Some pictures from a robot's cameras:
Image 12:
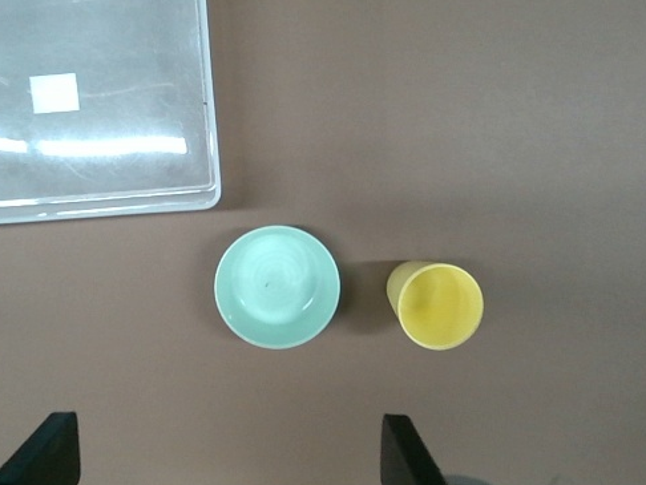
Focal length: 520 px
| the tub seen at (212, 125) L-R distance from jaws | Left by 0.033 metres |
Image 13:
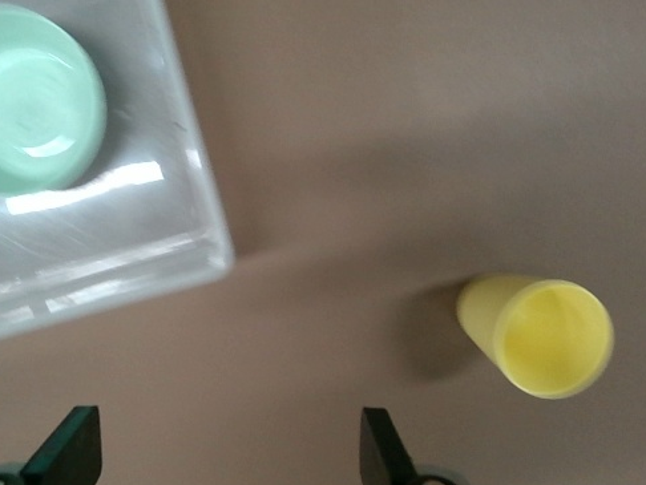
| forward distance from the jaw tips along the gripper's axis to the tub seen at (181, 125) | 0.224 metres |
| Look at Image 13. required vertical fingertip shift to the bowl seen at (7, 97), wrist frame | Up by 0.153 metres |
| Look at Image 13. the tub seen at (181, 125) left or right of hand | Left |
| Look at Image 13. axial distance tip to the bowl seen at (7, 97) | 0.217 metres |
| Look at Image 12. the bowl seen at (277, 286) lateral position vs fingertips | Right by 0.025 metres |
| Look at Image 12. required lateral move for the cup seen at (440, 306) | Right |
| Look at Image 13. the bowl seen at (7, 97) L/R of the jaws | Left |
